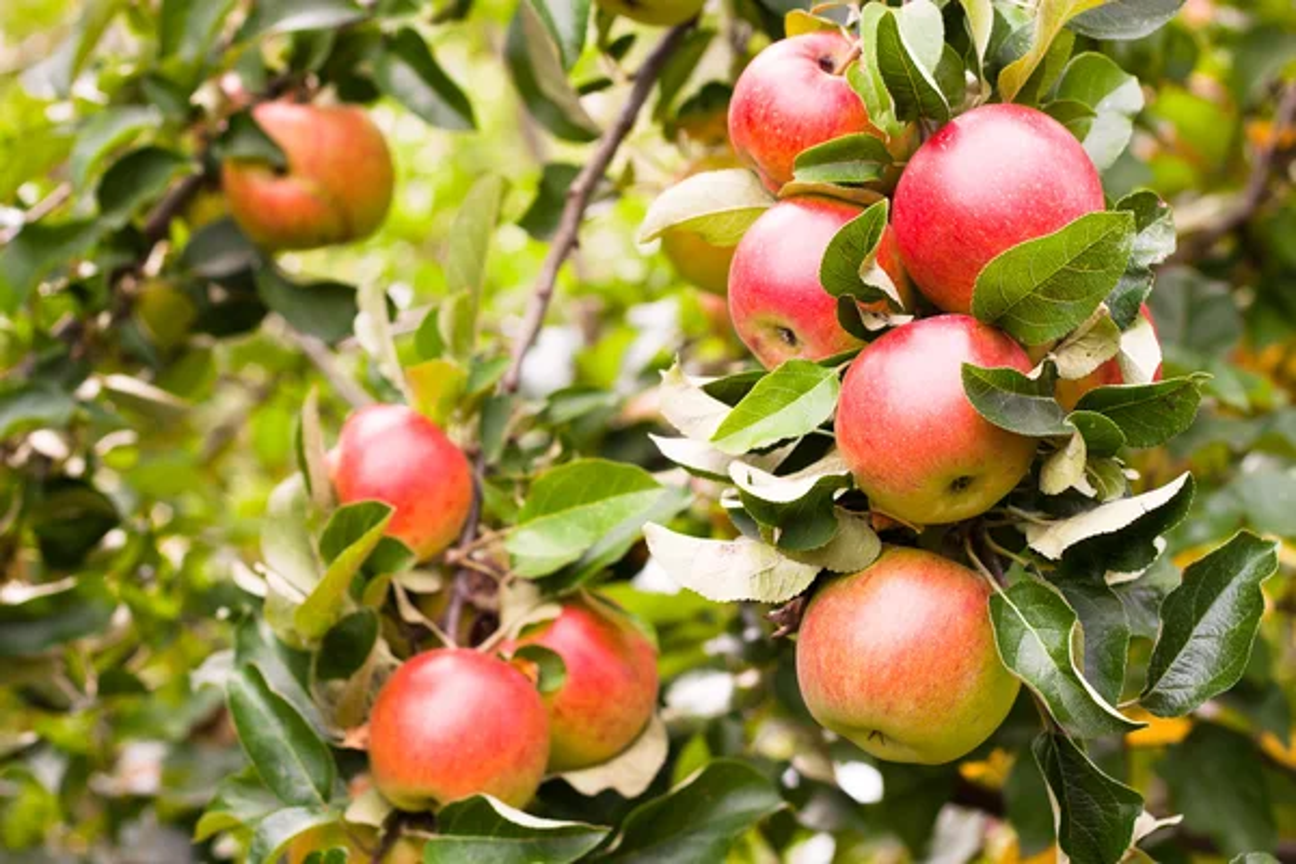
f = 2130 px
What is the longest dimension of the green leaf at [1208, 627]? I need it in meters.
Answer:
That's around 0.066 m.
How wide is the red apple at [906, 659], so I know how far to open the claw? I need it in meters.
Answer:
0.070 m, roughly.
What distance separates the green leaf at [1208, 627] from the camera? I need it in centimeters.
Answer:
Roughly 68.8 cm from the viewpoint.
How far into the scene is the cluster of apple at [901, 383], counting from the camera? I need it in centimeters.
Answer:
It's 65.2 cm away.
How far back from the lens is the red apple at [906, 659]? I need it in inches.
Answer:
26.4 in, roughly.
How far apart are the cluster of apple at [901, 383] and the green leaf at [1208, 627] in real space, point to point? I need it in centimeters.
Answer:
I get 13.4 cm.
